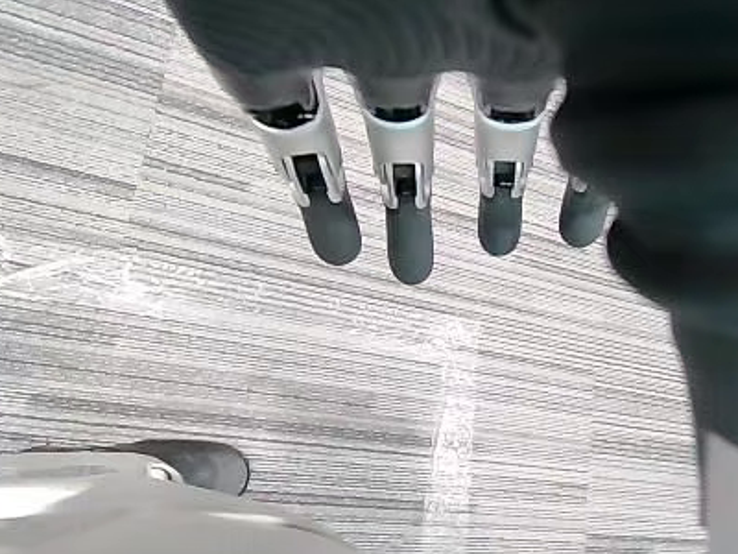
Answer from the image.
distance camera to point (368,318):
60.4 cm
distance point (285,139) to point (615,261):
8.7 cm
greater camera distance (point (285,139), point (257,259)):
point (257,259)
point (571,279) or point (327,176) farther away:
point (571,279)
